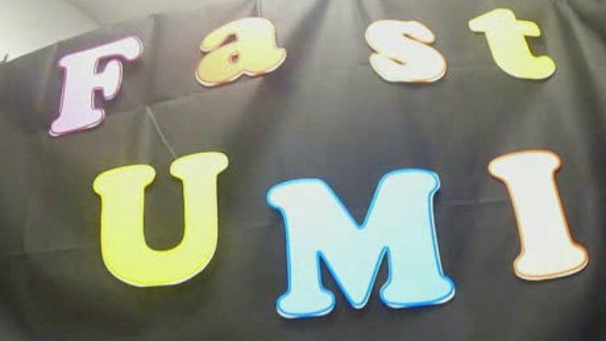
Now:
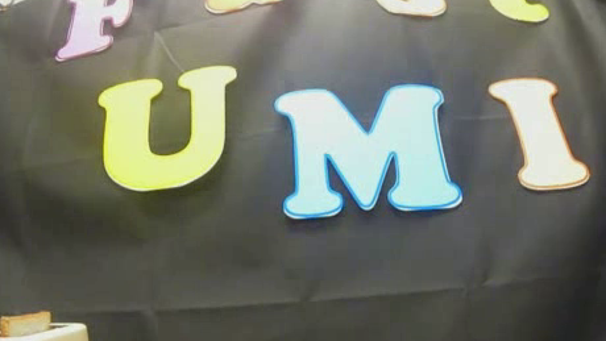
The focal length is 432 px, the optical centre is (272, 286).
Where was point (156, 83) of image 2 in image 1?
[148, 170]
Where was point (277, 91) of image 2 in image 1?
[270, 179]
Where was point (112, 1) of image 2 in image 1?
[102, 68]
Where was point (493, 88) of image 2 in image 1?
[492, 166]
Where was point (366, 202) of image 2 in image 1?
[358, 300]
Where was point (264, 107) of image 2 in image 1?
[257, 197]
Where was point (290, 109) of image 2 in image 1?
[282, 203]
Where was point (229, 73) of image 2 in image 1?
[221, 160]
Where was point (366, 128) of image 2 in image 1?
[359, 221]
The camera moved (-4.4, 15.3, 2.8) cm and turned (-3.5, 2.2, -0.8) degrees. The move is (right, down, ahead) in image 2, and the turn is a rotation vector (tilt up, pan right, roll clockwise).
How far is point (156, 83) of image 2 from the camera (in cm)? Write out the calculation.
Same point in image 1: (148, 170)
Lens distortion: too large to triangulate
Depth by eye ≈ 80.2 cm
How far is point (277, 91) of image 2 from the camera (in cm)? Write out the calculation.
Same point in image 1: (270, 179)
Lens distortion: too large to triangulate
Depth by eye ≈ 76.1 cm
